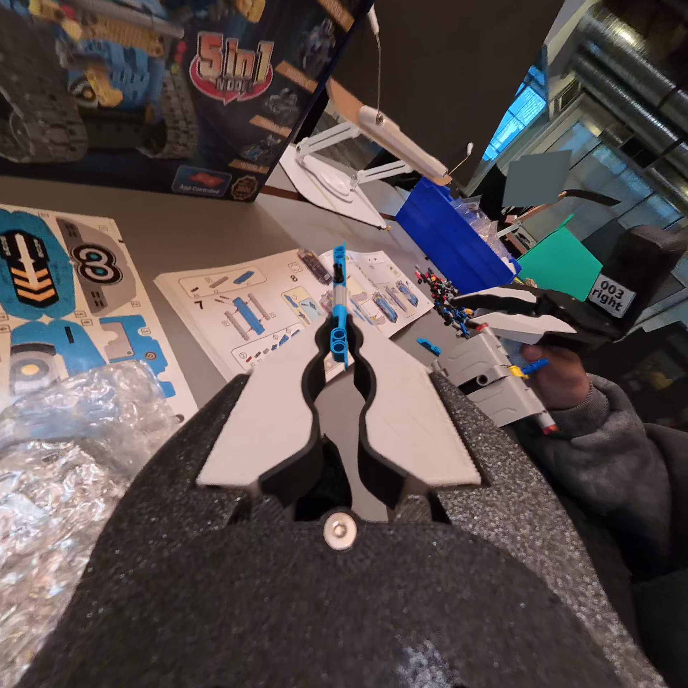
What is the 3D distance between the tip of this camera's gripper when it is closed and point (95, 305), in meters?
0.143

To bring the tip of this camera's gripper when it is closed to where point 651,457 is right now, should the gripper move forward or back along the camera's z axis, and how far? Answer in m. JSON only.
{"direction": "forward", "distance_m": 0.175}

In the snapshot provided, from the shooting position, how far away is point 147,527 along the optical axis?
55mm

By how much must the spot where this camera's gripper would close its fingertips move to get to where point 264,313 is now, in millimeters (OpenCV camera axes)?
(-64, -10, 82)

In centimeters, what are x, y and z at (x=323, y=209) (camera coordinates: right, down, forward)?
(-3.1, -20.8, 44.7)

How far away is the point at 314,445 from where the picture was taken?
7.2 cm

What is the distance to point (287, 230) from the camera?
13.56 inches

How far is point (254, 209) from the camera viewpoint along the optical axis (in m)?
0.327

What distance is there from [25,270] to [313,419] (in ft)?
0.616

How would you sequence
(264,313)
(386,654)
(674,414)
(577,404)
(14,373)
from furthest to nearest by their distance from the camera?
(674,414) → (577,404) → (264,313) → (14,373) → (386,654)

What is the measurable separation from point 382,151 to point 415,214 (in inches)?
41.71

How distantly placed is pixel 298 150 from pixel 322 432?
0.466 metres

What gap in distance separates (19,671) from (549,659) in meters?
0.108

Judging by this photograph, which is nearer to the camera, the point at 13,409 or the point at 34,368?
the point at 13,409

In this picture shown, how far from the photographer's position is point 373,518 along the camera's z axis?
7.60 inches

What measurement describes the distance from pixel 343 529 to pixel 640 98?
276.27 inches

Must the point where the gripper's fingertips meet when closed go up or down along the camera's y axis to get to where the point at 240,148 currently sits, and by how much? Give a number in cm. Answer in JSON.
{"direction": "up", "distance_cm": 16.0}

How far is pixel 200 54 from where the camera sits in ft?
0.594

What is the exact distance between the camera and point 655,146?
4384 millimetres

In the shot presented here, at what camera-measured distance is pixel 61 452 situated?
0.304ft

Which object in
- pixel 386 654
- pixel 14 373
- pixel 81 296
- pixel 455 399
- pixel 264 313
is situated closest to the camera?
pixel 386 654

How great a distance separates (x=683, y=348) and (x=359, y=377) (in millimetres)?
1751

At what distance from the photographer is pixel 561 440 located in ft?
1.117

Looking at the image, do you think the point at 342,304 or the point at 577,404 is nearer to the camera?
the point at 342,304

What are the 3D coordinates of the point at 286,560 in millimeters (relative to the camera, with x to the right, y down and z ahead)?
(-10, 36, 48)

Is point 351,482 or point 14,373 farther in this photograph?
point 351,482

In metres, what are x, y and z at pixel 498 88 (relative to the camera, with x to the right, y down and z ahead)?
(0.257, -0.423, 0.478)
